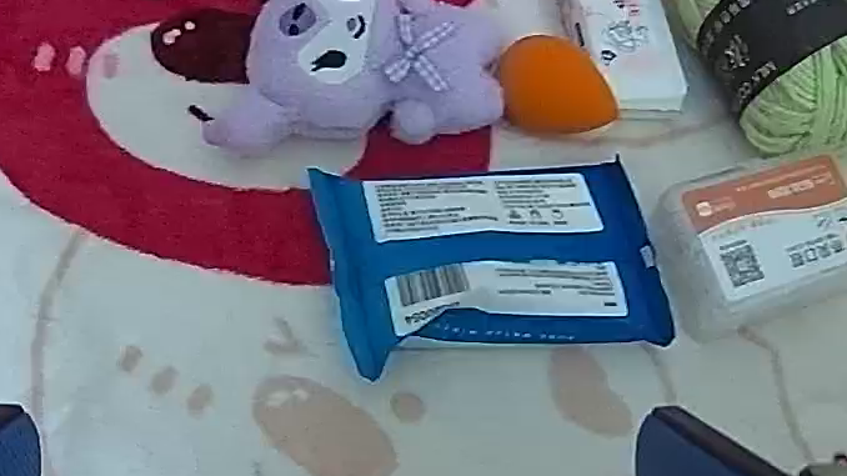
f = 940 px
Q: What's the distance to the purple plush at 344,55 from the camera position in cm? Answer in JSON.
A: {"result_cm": 35.5}
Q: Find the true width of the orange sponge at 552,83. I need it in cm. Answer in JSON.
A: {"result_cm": 4.1}
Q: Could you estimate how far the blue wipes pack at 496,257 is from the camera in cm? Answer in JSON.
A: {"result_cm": 33.0}
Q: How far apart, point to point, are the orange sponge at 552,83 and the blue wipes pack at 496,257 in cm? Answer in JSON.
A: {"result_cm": 8.4}
